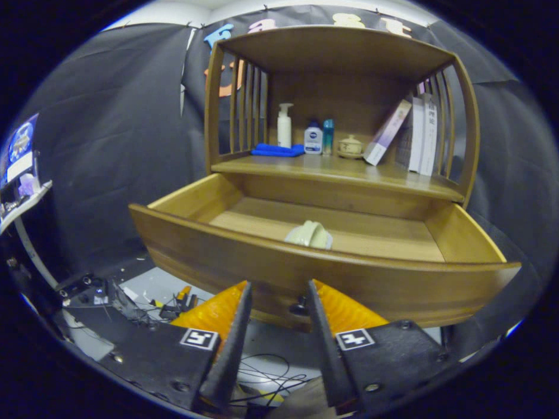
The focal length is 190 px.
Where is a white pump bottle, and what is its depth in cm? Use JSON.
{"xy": [285, 126], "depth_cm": 56.4}
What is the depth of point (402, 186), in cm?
28.1
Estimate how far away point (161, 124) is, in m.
0.833
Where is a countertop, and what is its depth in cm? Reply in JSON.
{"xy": [335, 171], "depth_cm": 35.1}
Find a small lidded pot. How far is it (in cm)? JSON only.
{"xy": [350, 146], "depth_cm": 53.2}
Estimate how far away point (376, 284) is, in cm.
11.5
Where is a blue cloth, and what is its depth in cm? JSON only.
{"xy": [278, 149], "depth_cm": 54.4}
